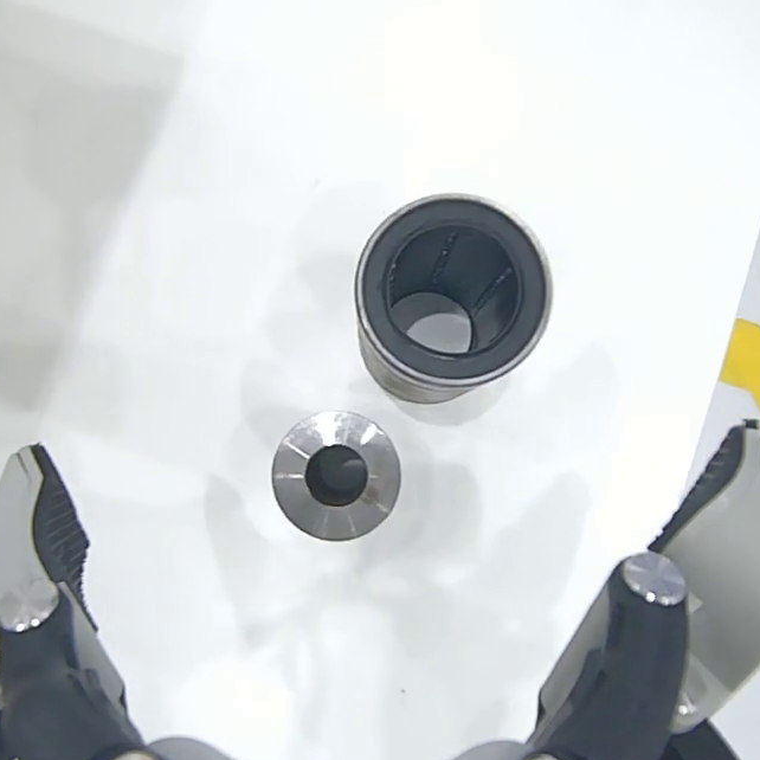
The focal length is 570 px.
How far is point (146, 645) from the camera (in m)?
0.215
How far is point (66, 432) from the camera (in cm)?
22.0
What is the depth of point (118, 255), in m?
0.223
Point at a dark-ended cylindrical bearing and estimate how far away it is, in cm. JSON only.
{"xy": [456, 262], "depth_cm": 17.8}
